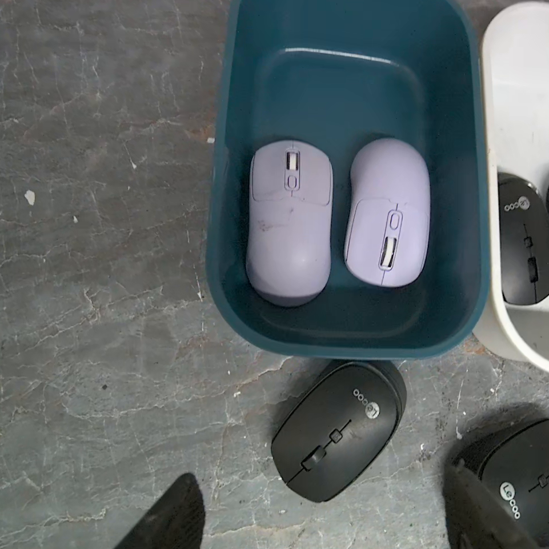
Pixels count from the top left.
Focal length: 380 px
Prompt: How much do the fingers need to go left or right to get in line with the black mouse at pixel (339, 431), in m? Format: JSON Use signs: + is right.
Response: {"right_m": 0.008}

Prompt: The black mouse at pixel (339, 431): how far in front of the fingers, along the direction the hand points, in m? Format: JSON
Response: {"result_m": 0.110}

